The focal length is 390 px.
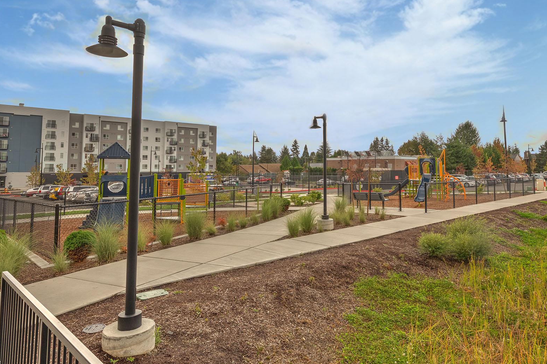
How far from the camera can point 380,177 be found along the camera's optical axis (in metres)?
47.0

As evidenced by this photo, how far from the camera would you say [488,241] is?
1009 cm

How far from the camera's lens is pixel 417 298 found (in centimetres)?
728

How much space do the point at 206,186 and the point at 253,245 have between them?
11.6 meters

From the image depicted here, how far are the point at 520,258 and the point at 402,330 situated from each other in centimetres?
669

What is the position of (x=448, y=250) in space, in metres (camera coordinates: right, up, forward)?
(4.47, -1.74, 9.86)

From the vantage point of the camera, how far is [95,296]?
21.7 ft

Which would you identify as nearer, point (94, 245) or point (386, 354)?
point (386, 354)

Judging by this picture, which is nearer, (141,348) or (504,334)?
(141,348)

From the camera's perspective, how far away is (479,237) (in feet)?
32.7

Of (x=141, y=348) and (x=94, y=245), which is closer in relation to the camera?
(x=141, y=348)

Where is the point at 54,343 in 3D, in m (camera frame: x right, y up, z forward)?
(-1.41, -1.04, 2.80)

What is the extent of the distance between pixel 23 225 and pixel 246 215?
25.7 ft

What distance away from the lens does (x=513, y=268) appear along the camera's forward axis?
8972 millimetres

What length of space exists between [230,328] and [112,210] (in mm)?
11029

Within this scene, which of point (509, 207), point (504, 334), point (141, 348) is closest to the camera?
point (141, 348)

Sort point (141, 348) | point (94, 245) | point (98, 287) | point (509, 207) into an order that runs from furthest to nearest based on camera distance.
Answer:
point (509, 207) → point (94, 245) → point (98, 287) → point (141, 348)

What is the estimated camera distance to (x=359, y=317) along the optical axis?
618 centimetres

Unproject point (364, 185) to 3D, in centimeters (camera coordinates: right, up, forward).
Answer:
(737, -28, 3125)

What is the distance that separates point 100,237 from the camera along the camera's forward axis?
30.7ft

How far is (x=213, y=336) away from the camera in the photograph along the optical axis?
199 inches

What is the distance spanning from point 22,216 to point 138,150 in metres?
13.1

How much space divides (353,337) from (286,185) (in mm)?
49528
